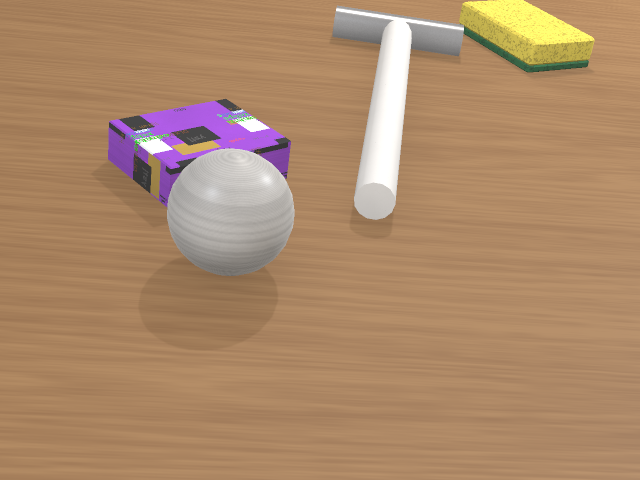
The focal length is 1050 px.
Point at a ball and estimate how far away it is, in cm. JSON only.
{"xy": [230, 212], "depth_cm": 51.9}
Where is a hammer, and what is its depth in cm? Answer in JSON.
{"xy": [389, 94], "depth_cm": 74.4}
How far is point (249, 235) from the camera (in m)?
0.524
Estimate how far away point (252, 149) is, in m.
0.636
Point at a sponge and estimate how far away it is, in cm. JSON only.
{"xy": [526, 35], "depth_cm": 89.3}
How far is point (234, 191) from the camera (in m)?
0.521
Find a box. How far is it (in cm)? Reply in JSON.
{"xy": [187, 138], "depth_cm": 63.7}
